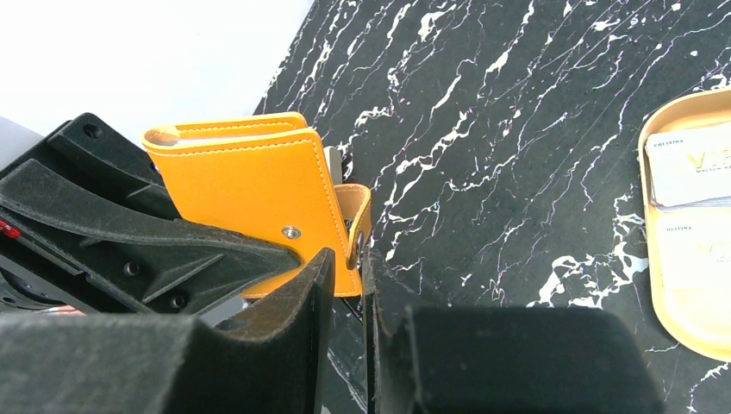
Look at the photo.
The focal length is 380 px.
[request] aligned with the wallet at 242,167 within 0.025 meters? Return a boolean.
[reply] False
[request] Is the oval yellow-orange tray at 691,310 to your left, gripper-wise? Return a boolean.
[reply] False
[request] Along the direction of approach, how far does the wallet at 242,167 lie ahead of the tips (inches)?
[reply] 1.1 inches.
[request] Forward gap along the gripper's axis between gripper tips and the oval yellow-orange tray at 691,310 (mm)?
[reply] 38 millimeters.
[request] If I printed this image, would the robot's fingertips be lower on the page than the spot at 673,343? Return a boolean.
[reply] False.
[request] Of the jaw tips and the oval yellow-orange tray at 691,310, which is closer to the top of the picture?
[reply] The jaw tips.
